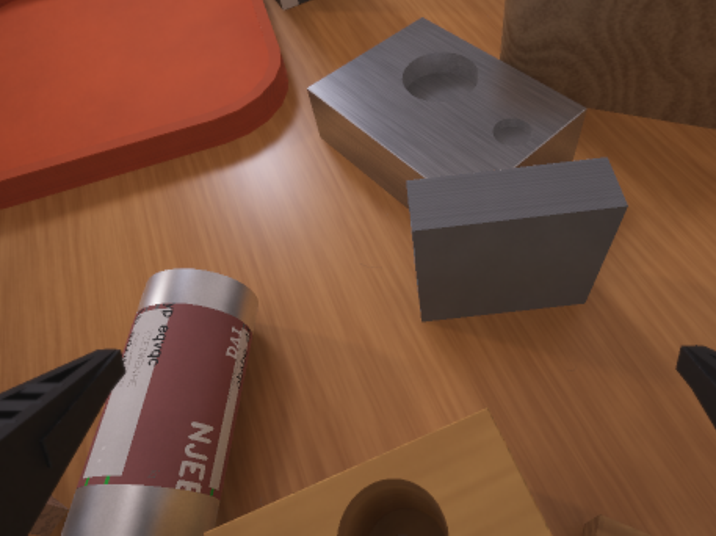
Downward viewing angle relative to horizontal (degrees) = 57
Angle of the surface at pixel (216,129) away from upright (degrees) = 0
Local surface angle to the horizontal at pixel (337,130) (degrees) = 90
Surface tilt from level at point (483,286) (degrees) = 90
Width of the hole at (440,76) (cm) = 4.0
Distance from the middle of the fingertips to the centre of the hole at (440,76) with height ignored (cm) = 19.2
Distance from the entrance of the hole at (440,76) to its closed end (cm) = 1.3
